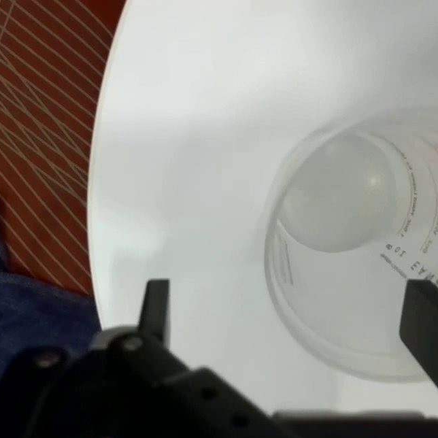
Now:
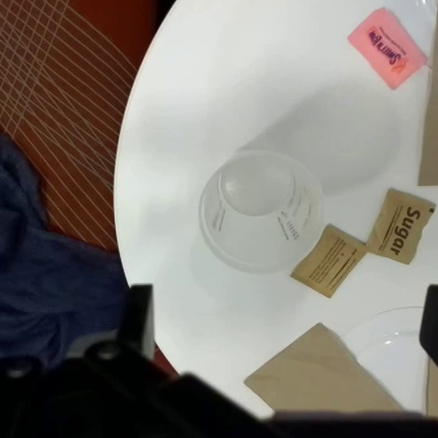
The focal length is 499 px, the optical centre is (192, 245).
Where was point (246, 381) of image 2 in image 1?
out of view
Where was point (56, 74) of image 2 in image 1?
[16, 57]
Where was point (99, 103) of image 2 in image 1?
[75, 95]
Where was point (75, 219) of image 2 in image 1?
[45, 255]
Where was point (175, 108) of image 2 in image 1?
[195, 62]
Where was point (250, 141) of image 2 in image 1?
[328, 119]
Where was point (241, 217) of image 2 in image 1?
[308, 253]
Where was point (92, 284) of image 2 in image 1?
[69, 344]
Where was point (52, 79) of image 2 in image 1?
[11, 63]
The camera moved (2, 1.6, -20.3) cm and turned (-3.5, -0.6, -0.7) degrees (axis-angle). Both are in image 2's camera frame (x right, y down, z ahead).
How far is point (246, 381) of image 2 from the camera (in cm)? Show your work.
Same point in image 1: out of view, so can't triangulate
Depth ≈ 53.4 cm
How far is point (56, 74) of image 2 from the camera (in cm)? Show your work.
Same point in image 1: (16, 57)
Lens distortion: small
Without the rotation = (16, 57) rotated by (3.5, 0.6, 0.7) degrees = (20, 20)
Shift in y = 20 - 74 = -54 px
Pixels from centre = 20 - 245 = -225 px
Depth = (focal length × move down - pixels from centre × move ahead) / shift = (499 × 1.6 - (-225) × (-20.3)) / (-54) = (798.4 - 4567.5) / (-54) = -3769.1 / (-54) = 69.8 cm
